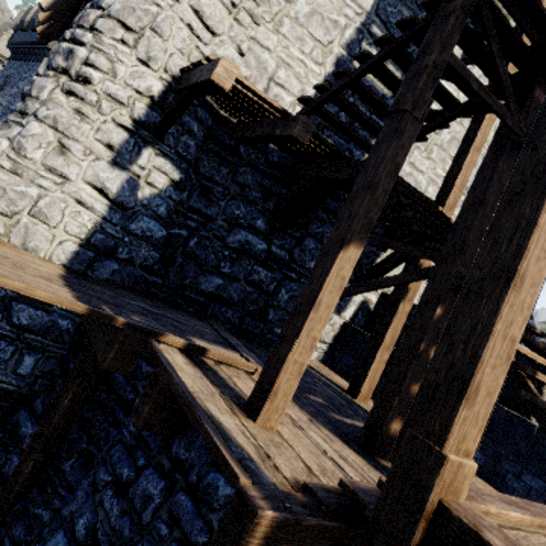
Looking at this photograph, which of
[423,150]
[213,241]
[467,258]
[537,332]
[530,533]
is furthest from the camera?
[423,150]

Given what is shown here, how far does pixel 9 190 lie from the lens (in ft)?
24.2

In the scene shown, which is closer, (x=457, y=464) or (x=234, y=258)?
(x=457, y=464)

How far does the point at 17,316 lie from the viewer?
24.1ft

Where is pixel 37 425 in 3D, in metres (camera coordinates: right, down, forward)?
(-3.07, 1.97, 7.38)

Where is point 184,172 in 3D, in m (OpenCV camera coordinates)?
(-1.49, -1.79, 8.61)

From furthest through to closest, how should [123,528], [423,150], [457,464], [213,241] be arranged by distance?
[423,150], [213,241], [123,528], [457,464]

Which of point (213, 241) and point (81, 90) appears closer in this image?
point (81, 90)

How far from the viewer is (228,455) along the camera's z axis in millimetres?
3698

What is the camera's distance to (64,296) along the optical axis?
5820 mm

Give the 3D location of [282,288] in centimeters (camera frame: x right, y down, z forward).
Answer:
(25, 27, 981)

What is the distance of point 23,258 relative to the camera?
6.77 metres

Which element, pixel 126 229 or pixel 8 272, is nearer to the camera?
pixel 8 272

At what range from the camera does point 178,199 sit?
8.64 m

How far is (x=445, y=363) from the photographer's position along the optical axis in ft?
8.85

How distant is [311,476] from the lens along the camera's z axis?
4.15 metres

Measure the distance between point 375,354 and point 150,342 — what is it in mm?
4113

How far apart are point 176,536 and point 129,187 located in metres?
5.05

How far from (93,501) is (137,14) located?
6.62 meters

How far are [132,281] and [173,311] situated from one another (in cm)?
95

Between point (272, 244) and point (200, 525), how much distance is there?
228 inches

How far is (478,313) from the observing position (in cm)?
262

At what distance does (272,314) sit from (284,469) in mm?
5765
